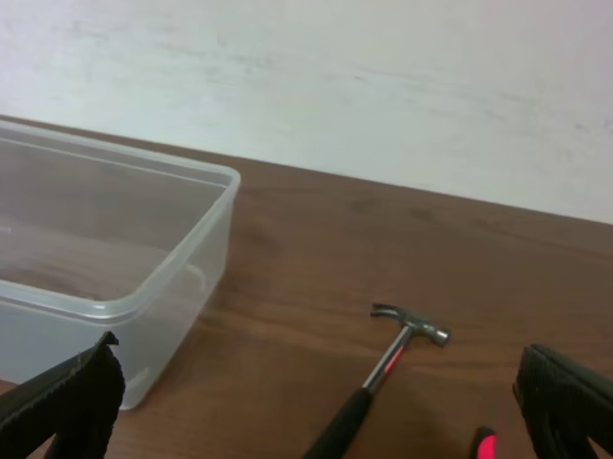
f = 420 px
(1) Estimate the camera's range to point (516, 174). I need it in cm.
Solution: 55.5 centimeters
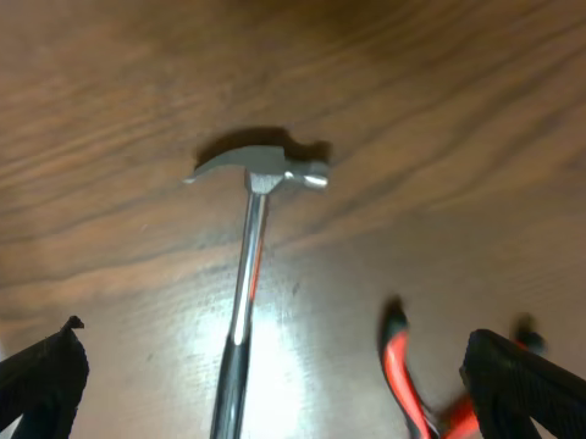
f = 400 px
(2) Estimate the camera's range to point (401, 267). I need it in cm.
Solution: 20.8 centimeters
